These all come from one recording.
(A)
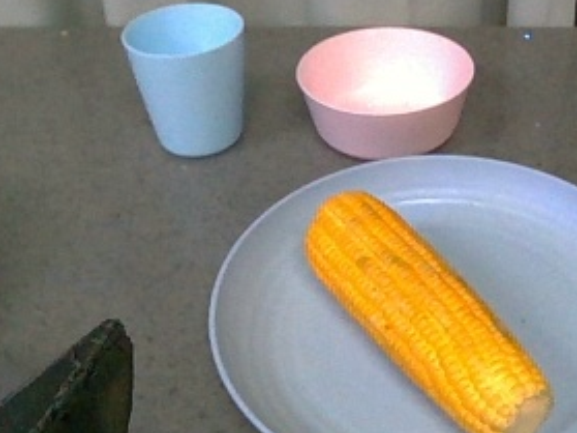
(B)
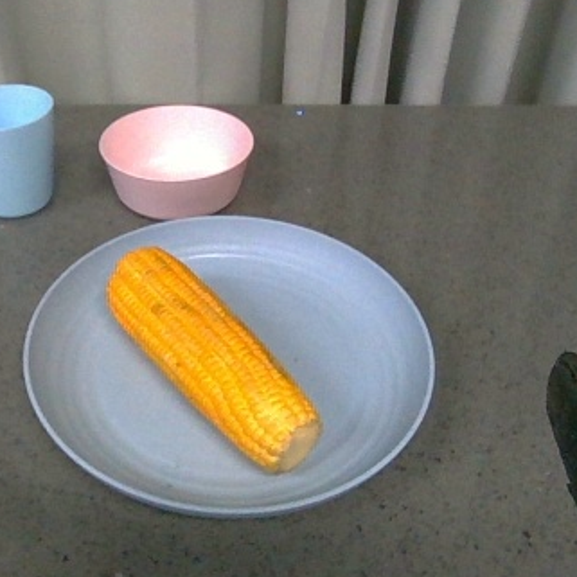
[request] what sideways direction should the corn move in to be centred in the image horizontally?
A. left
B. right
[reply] B
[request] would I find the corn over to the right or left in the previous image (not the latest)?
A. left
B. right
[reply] B
